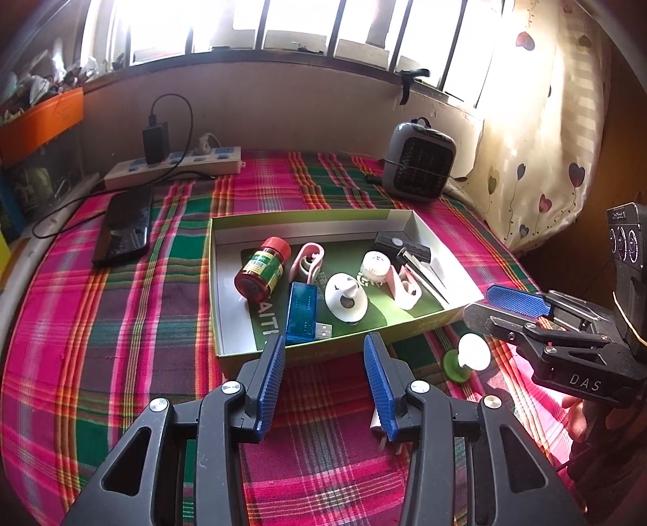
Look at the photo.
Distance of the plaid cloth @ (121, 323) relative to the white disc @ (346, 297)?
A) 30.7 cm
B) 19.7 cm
B
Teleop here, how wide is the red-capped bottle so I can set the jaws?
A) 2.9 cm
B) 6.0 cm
A
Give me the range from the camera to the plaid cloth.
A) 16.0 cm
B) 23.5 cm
A
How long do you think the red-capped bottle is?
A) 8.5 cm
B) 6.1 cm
B
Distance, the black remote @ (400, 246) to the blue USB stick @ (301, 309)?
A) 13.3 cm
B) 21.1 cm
A
